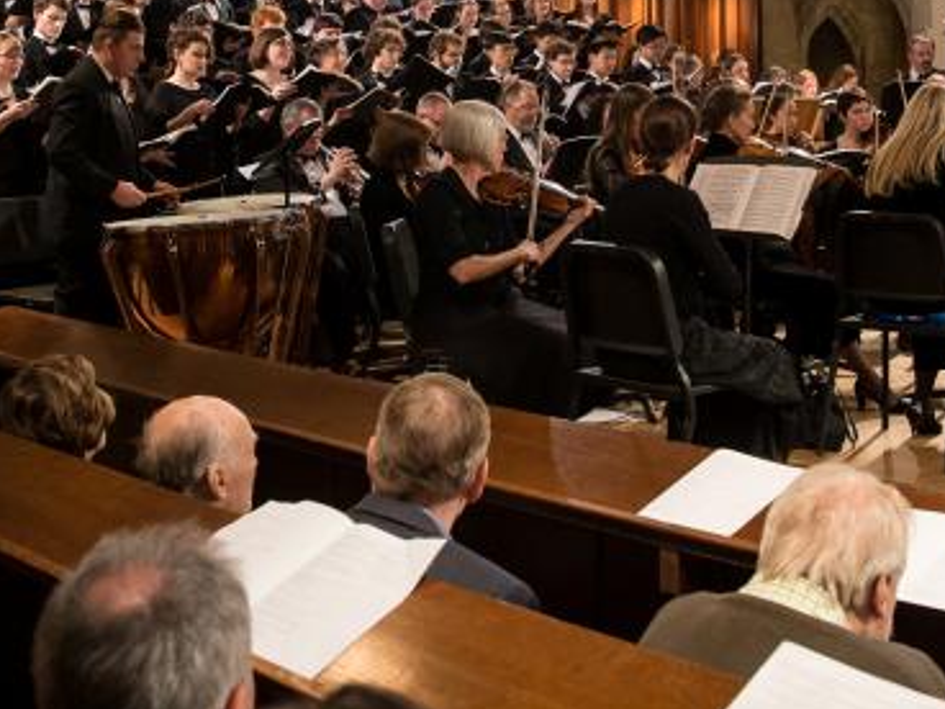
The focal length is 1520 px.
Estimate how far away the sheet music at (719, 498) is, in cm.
264.3
